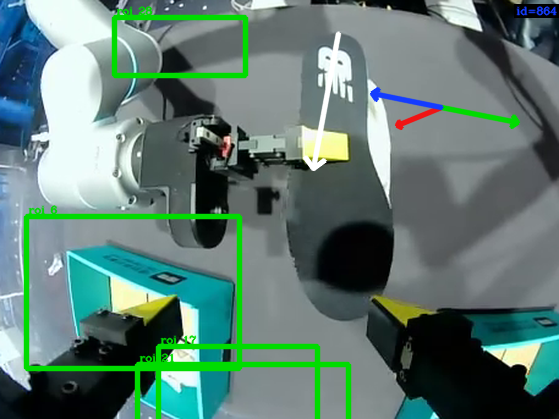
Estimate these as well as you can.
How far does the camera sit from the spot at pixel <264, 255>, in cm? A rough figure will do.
The z-distance from the camera to the spot at pixel <264, 255> is 47 cm.

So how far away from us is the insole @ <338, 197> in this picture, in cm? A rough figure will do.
Judging by eye, the insole @ <338, 197> is 20 cm from the camera.

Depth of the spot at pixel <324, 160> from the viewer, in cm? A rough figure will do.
From the lens, the spot at pixel <324, 160> is about 20 cm away.

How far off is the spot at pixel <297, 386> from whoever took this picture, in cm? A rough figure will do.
The range from the camera to the spot at pixel <297, 386> is 45 cm.

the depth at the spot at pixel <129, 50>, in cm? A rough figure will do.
The estimated depth of the spot at pixel <129, 50> from the camera is 23 cm.

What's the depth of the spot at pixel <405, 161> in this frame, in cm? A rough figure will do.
Relative to the camera, the spot at pixel <405, 161> sits at a depth of 41 cm.

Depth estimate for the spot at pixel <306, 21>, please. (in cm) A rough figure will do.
Along the camera's viewing axis, the spot at pixel <306, 21> is 45 cm out.

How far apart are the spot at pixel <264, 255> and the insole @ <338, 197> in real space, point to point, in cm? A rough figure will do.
The distance from the spot at pixel <264, 255> to the insole @ <338, 197> is 29 cm.

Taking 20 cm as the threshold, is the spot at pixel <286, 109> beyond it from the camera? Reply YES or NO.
YES

